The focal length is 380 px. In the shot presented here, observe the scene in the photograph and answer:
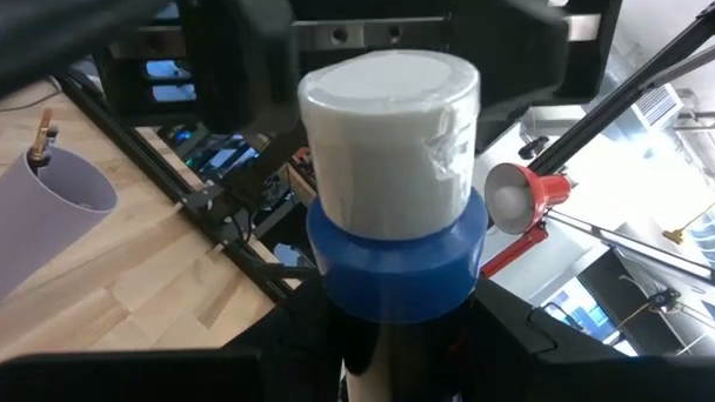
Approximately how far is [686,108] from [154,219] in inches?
138.52

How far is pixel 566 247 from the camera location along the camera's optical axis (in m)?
4.445

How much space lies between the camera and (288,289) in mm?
792

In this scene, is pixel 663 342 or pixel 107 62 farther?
pixel 663 342

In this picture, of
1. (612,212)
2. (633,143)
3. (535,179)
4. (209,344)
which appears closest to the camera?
(209,344)

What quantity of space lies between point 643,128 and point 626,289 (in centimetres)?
291.4

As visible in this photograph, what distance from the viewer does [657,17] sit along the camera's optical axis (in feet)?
7.852

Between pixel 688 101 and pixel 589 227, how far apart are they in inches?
60.02

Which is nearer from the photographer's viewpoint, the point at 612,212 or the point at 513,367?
the point at 513,367

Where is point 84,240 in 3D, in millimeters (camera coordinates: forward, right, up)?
(472, -336, -49)

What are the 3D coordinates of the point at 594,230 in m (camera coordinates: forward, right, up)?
(3.775, 2.404, -0.304)

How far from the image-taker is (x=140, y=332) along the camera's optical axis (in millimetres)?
440

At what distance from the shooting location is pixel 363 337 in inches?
2.90

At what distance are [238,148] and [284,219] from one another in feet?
3.316

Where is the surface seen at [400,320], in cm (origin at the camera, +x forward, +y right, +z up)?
(6.8, 0.8, -2.1)

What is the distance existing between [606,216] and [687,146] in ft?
3.458

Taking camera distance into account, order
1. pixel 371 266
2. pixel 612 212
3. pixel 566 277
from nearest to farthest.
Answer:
pixel 371 266
pixel 612 212
pixel 566 277

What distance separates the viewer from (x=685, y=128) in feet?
9.168

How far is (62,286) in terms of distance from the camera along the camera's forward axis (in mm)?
402

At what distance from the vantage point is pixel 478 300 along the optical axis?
0.256ft

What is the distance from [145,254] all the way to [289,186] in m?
1.552

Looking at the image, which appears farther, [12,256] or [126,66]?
[12,256]

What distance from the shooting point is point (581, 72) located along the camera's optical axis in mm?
143
